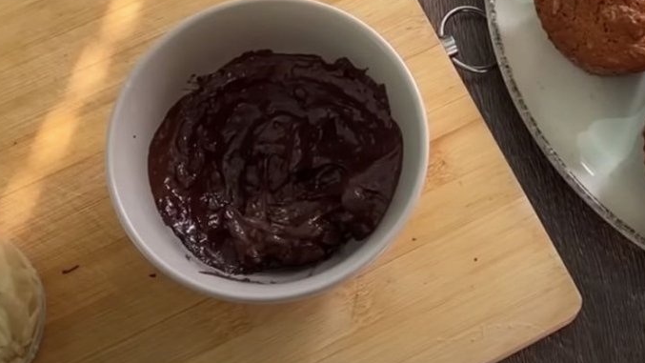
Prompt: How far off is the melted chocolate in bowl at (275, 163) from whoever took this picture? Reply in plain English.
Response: The estimated depth of the melted chocolate in bowl at (275, 163) from the camera is 52.3 centimeters.

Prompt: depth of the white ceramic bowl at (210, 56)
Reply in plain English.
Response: The white ceramic bowl at (210, 56) has a depth from the camera of 52.3 centimeters.

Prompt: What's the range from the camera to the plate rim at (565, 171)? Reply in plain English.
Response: Along the camera's viewing axis, the plate rim at (565, 171) is 57.7 centimeters out.

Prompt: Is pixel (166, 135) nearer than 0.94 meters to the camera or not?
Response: yes

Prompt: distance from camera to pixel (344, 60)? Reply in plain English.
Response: The camera sees pixel (344, 60) at a depth of 52.6 centimeters.

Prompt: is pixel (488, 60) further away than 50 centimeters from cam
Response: yes

